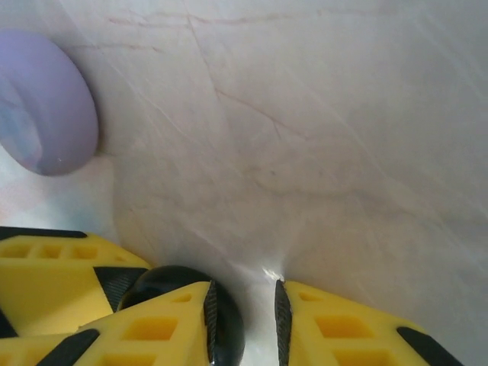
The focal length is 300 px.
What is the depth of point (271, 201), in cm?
8.2
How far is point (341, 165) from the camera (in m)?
0.068
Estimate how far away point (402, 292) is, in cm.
7.3
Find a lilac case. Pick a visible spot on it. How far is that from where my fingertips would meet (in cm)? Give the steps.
Where the fingertips would meet: at (245, 297), depth: about 9.3 cm
Lilac case: at (46, 103), depth: about 8.9 cm
Forward = object depth - fingertip depth = 8.9 - 9.3 = -0.4 cm
Right of the fingertips: about -5.9 cm
Down from the fingertips: about -5.9 cm
Straight-line distance = sqrt(forward^2 + right^2 + down^2) = sqrt((-0.4)^2 + (-5.9)^2 + (-5.9)^2) = 8.4 cm
